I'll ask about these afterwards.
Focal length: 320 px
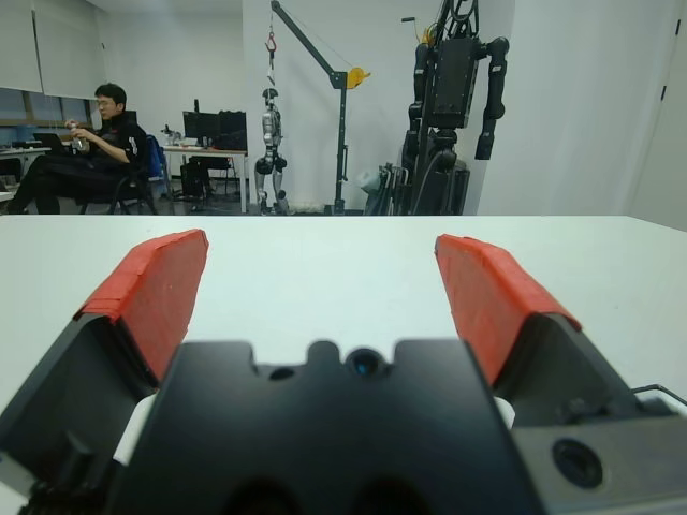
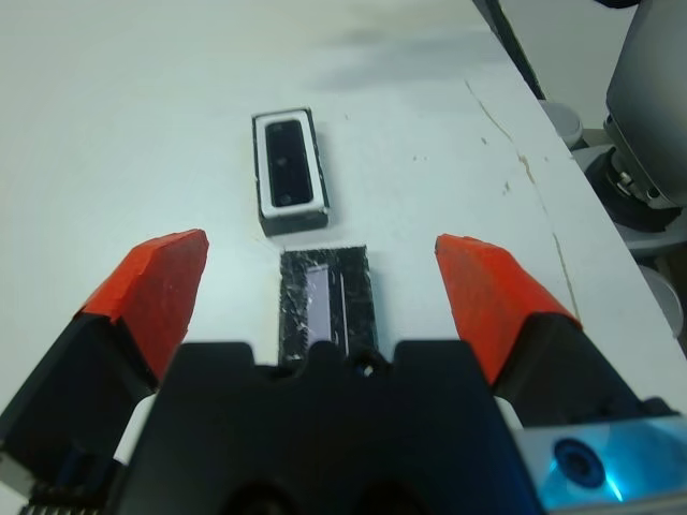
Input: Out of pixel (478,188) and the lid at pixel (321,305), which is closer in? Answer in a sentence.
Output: Between pixel (478,188) and the lid at pixel (321,305), the one more in the foreground is the lid at pixel (321,305).
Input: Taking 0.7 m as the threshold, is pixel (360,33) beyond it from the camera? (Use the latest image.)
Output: No.
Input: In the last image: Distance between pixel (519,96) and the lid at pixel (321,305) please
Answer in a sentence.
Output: A straight line from pixel (519,96) to the lid at pixel (321,305) would be 0.28 m long.
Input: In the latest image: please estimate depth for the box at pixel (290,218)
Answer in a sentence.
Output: From where the picture was taken, the box at pixel (290,218) is about 0.24 m away.
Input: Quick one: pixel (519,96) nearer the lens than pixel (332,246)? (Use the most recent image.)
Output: No.
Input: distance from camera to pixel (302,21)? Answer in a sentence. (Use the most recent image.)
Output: The z-distance from the camera to pixel (302,21) is 0.40 m.
